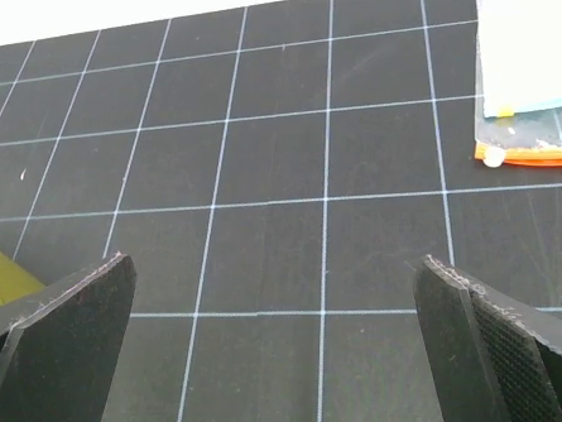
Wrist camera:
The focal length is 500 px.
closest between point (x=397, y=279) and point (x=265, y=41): Point (x=397, y=279)
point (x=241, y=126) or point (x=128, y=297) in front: Point (x=128, y=297)
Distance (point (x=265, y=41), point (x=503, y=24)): 0.260 m
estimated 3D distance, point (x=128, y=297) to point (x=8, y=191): 0.485 m
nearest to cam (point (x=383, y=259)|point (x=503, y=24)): Point (x=383, y=259)
